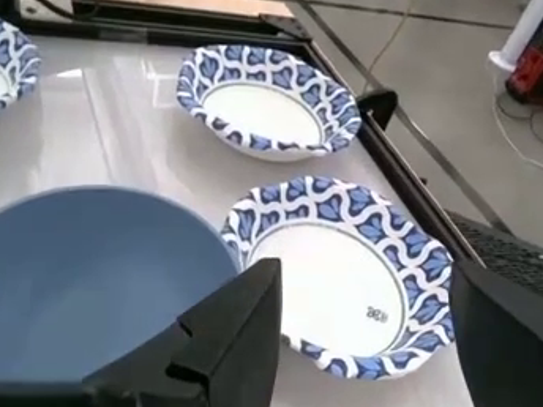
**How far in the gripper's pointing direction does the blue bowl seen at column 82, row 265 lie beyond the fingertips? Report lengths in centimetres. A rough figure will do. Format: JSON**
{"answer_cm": 19}

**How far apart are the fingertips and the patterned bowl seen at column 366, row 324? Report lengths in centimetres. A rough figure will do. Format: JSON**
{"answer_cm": 29}

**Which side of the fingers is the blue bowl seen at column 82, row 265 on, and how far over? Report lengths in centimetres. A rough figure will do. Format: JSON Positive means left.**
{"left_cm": 16}

